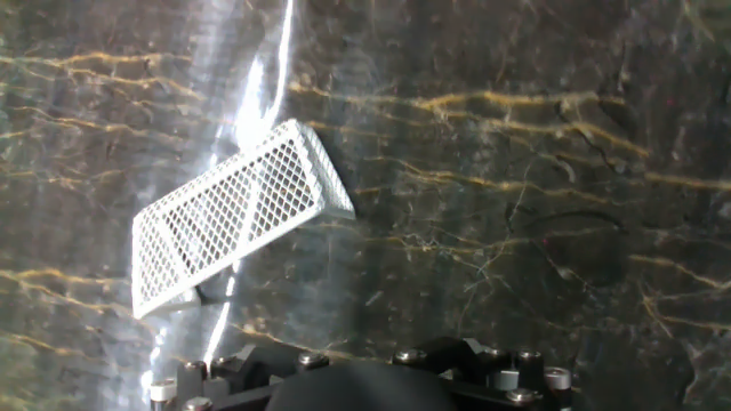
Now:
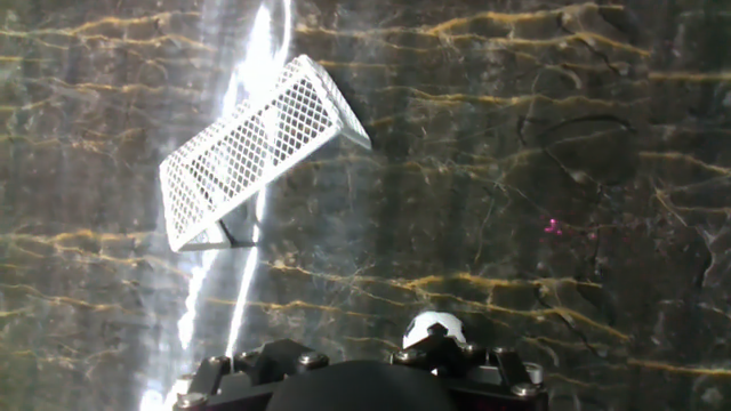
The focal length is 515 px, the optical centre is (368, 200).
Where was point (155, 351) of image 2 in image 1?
[114, 404]
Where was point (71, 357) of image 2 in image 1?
[26, 400]
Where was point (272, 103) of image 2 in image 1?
[257, 160]
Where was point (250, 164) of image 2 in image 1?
[228, 225]
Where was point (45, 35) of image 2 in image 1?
[31, 64]
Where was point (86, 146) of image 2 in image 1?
[62, 183]
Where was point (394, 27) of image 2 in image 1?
[389, 97]
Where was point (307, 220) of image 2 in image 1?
[283, 286]
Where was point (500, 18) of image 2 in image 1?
[498, 100]
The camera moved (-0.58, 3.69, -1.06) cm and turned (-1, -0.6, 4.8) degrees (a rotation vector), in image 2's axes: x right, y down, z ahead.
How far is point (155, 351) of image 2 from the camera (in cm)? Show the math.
In image 1: (114, 404)
Lens distortion: small
With the camera's turn undone = (114, 404) rotated by (1, 0.6, -4.8) degrees = (140, 413)
Parallax in y = 413 − 351 = 62 px
Pixels from centre = 413 − 200 = 213 px
Depth = (focal length × move down − pixels from centre × move ahead) / parallax = (515 × 3.69 − 213 × (-1.06)) / 62 = (1900.35 − (-225.78)) / 62 = 2126.13 / 62 = 34.3 cm
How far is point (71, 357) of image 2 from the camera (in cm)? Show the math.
In image 1: (26, 400)
Lens distortion: small
With the camera's turn undone = (26, 400) rotated by (1, 0.6, -4.8) degrees = (53, 416)
Parallax in y = 416 − 357 = 59 px
Pixels from centre = 416 − 200 = 216 px
Depth = (focal length × move down − pixels from centre × move ahead) / parallax = (515 × 3.69 − 216 × (-1.06)) / 59 = (1900.35 − (-228.96)) / 59 = 2129.31 / 59 = 36.1 cm
